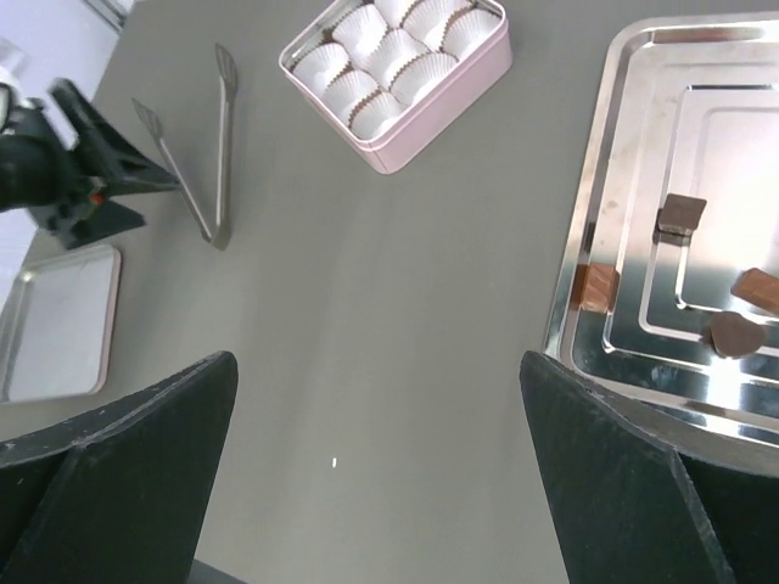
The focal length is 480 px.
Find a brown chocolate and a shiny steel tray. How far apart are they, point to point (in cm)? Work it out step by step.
Brown chocolate: at (679, 213), depth ~ 36.3 cm
Shiny steel tray: at (685, 124), depth ~ 39.7 cm
Difference across the image ~ 8.5 cm
Depth difference = 39.7 - 36.3 = 3.4 cm
Distance = sqrt(difference across the image**2 + depth difference**2) = sqrt(8.5**2 + 3.4**2) = 9.2 cm
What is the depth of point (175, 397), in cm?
10.5
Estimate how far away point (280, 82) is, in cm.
58.2
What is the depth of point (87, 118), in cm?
38.4
